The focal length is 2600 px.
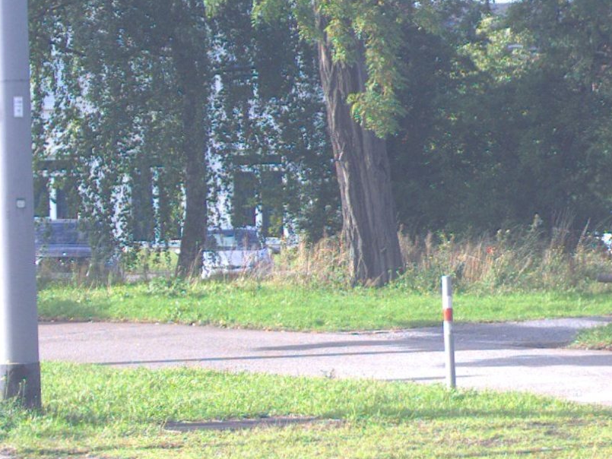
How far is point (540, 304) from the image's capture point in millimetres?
30233

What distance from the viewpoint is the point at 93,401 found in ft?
63.2

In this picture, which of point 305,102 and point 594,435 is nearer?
point 594,435

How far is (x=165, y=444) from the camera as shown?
16.9m

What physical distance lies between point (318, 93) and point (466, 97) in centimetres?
228

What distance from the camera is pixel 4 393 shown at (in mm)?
19984

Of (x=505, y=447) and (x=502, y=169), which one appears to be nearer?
(x=505, y=447)

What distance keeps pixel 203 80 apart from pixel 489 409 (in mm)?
20787

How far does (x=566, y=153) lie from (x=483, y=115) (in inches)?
59.2

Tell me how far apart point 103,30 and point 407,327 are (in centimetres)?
1183

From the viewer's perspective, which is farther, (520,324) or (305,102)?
(305,102)

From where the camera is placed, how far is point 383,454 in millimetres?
16136

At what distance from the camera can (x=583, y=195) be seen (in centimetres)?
4158

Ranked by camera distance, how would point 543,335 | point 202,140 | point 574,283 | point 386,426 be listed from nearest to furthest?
1. point 386,426
2. point 543,335
3. point 574,283
4. point 202,140

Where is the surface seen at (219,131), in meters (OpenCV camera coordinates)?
(-1.32, -1.50, 39.82)

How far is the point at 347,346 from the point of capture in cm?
2631

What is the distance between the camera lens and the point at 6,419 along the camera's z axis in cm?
1755

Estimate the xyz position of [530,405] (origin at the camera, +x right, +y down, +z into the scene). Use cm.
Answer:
(162, 127, 1884)

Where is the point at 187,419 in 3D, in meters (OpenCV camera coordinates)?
(-0.84, 1.34, 18.55)

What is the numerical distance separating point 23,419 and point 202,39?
24.3 meters

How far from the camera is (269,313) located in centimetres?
2947

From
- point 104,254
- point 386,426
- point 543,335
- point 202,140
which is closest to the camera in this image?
point 386,426

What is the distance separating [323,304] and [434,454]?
14564 mm
